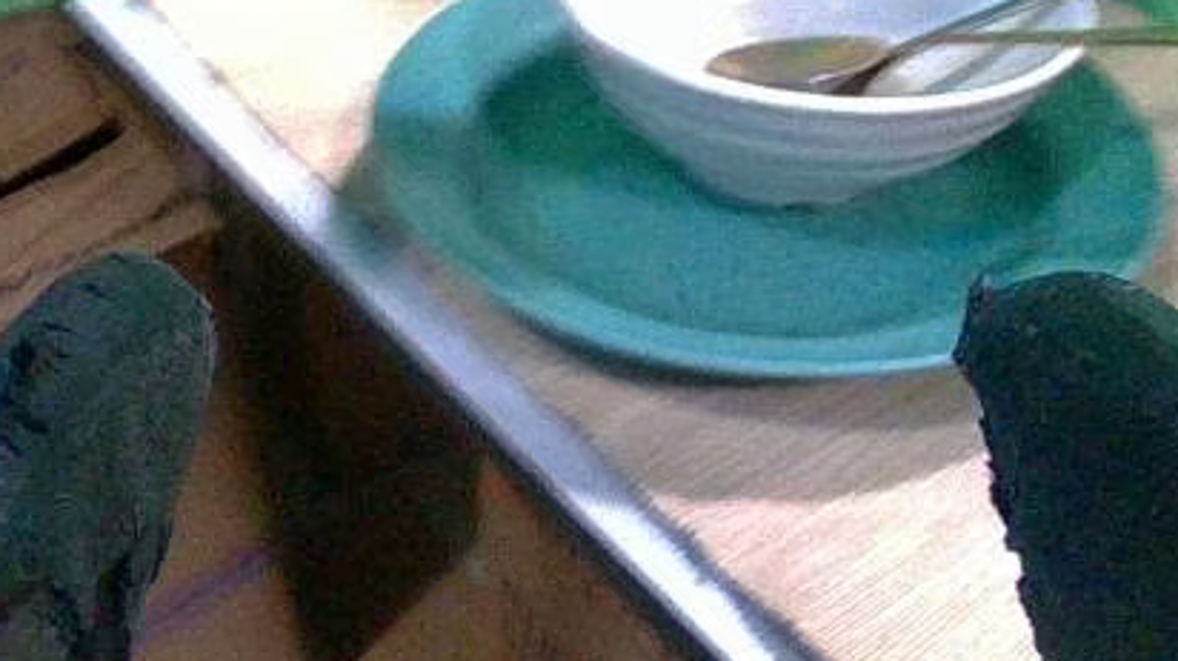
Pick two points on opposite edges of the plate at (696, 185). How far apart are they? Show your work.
Real span ≈ 20.5 cm
Endpoints: (377, 131), (1143, 262)
Span in pixels = √((1143 - 377)² + (262 - 131)²) = 777 px
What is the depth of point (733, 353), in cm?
26.3
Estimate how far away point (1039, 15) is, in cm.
30.9
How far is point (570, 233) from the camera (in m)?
0.329
